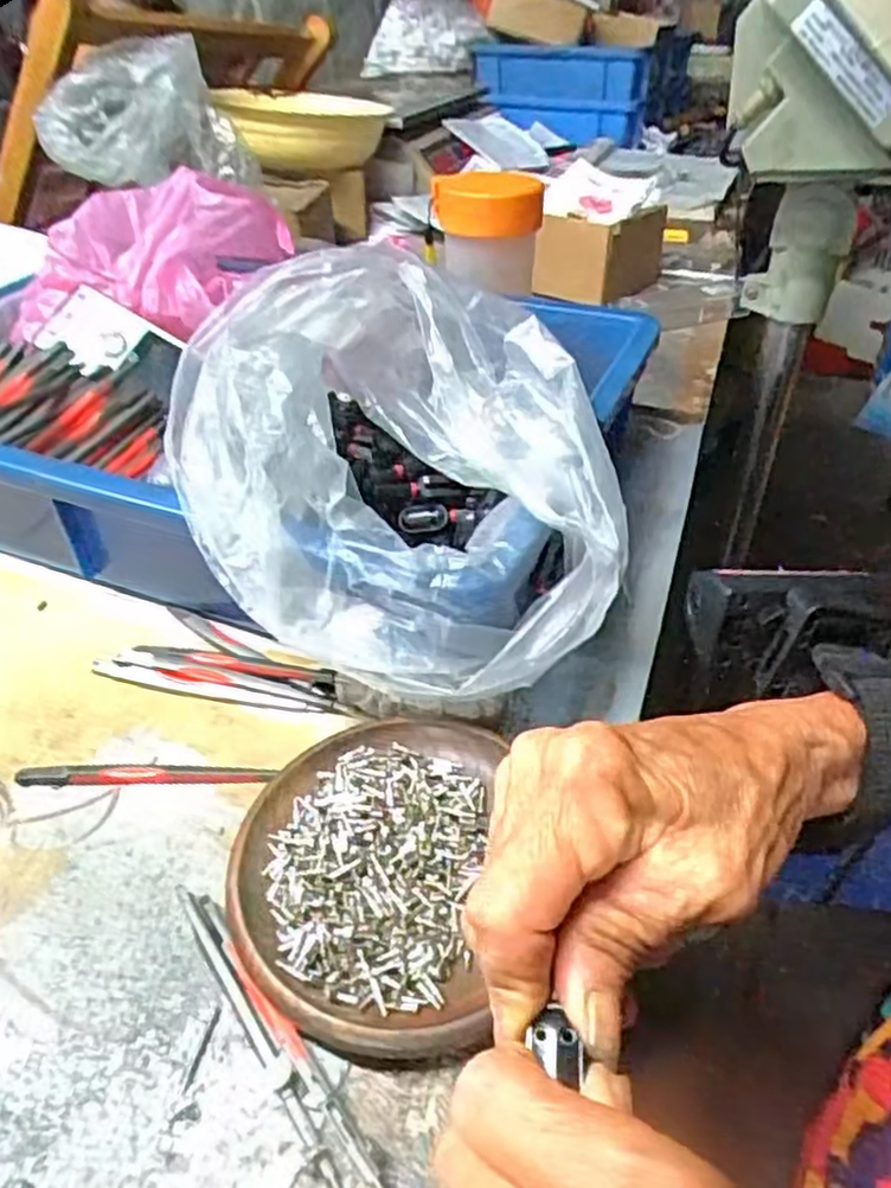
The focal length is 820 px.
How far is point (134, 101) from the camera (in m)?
0.653
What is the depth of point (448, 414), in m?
0.282
